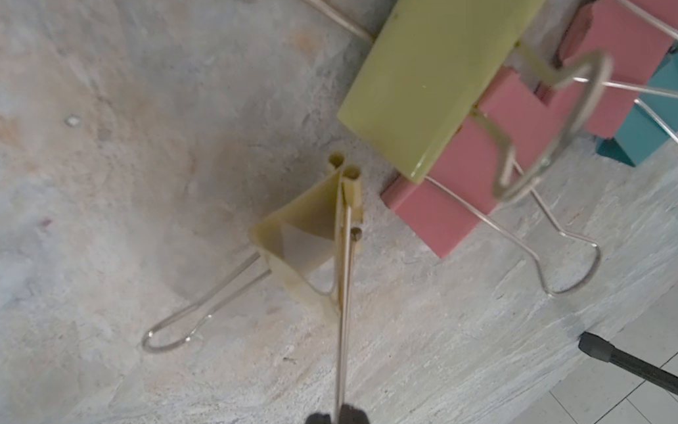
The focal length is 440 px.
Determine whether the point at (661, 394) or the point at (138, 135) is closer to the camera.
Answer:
The point at (138, 135).
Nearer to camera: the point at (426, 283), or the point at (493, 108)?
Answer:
The point at (493, 108).
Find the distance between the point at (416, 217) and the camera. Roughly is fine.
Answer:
0.13 m.
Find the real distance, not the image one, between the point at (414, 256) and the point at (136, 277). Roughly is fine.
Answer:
0.10 m.
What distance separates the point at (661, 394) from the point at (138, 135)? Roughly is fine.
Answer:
0.63 m.
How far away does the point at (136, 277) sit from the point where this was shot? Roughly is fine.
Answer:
0.11 m.
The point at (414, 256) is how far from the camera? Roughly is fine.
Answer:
0.17 m.
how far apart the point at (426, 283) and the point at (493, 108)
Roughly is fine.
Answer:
0.09 m.
